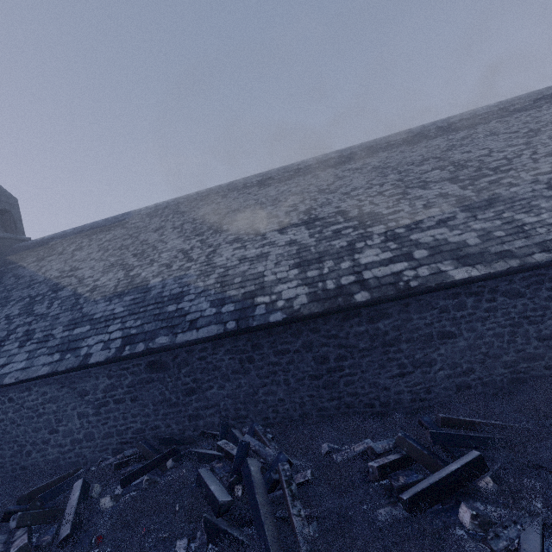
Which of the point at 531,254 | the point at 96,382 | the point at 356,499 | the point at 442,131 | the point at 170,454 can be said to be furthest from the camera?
the point at 442,131

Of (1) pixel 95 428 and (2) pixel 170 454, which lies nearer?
(2) pixel 170 454

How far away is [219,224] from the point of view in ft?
35.4

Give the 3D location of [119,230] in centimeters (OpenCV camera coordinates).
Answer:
(-734, -212, 1295)

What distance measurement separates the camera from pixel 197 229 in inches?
430

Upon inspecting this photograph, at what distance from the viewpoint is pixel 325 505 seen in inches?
159

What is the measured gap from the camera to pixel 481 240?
6.62 m

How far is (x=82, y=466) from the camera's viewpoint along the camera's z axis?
7.40 meters

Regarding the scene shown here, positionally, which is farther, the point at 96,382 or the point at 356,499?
the point at 96,382

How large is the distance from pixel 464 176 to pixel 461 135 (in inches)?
141

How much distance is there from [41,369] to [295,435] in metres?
6.95

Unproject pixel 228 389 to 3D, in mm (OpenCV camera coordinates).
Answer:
(-1168, 2817, 6855)

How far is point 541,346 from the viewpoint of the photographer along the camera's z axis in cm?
594

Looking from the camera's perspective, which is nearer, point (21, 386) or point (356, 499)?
point (356, 499)

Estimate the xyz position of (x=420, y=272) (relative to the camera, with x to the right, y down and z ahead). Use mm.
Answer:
(3355, -90, 6410)

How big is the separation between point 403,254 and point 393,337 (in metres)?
2.13

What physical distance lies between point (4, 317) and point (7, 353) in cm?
234

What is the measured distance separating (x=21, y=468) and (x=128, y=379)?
13.7 ft

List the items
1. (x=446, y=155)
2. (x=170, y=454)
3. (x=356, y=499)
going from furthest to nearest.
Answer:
1. (x=446, y=155)
2. (x=170, y=454)
3. (x=356, y=499)

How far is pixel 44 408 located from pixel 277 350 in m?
6.67

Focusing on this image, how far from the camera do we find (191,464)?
5938mm

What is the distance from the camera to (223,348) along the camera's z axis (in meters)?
6.88

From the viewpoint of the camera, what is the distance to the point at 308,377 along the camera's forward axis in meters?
6.60
